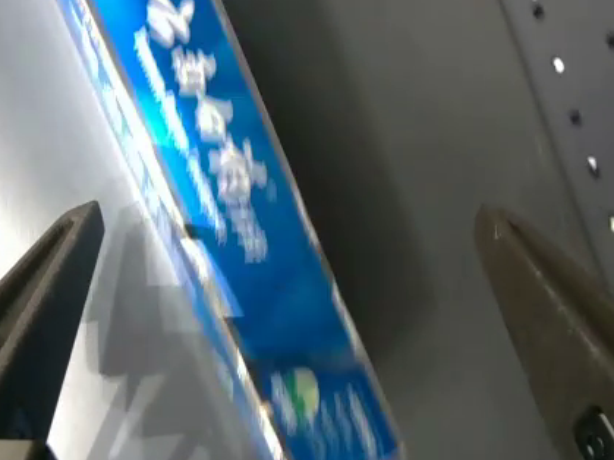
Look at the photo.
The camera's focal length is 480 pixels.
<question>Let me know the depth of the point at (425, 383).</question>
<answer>20.5 cm.</answer>
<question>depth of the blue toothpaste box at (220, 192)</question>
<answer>13.4 cm.</answer>
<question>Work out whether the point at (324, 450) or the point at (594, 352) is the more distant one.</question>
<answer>The point at (324, 450).</answer>
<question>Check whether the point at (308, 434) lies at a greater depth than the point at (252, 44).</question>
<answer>No.</answer>
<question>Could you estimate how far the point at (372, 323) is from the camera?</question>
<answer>19.9 cm.</answer>
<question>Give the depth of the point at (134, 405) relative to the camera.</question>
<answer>15.3 cm.</answer>
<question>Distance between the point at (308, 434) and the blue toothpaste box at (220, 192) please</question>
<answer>7.4 cm.</answer>
